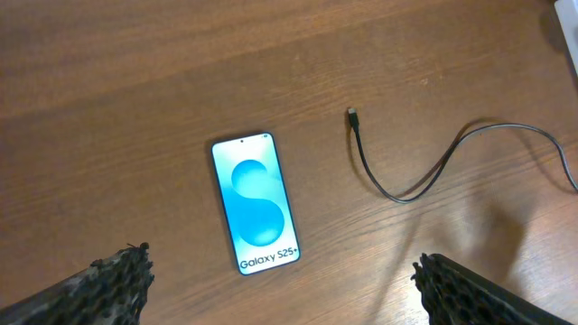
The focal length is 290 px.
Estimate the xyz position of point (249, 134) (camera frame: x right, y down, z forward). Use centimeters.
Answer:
(-4.8, -3.5, 35.7)

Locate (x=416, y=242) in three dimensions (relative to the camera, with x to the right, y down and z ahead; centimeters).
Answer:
(16.9, 10.5, 38.8)

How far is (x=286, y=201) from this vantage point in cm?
35.3

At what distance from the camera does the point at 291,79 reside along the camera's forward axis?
14.64 inches

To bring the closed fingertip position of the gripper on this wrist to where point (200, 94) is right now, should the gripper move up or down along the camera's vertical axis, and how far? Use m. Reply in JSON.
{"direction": "up", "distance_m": 0.116}

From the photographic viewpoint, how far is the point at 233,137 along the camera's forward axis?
353mm

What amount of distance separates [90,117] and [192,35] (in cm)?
15.0

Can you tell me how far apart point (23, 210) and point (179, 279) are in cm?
17.8

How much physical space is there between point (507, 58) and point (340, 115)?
285 mm

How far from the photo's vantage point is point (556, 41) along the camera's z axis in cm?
45.6

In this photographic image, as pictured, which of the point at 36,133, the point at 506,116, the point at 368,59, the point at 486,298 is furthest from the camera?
the point at 506,116

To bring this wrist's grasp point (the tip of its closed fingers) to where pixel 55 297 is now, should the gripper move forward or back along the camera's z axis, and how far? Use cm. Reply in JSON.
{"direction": "back", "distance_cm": 3.2}

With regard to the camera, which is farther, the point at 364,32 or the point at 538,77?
the point at 538,77

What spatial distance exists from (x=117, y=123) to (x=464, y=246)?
0.471 m

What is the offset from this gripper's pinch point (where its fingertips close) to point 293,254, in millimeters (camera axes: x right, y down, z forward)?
(5, 75, 254)

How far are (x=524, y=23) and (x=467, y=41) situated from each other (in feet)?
0.359

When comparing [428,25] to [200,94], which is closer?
[200,94]

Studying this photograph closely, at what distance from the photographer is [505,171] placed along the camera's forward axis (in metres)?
0.422

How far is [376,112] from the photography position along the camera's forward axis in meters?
0.390

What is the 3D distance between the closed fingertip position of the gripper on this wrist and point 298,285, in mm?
285

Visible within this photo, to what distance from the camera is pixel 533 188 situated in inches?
16.90

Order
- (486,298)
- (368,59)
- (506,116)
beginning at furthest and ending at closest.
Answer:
(506,116) > (368,59) > (486,298)

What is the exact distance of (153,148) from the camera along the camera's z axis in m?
0.336

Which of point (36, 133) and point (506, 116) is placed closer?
point (36, 133)

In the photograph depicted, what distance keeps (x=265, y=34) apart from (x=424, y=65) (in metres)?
0.225

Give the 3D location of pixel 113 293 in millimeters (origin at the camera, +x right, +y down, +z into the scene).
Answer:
(-49, 37, 82)

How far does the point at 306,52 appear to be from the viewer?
378 mm
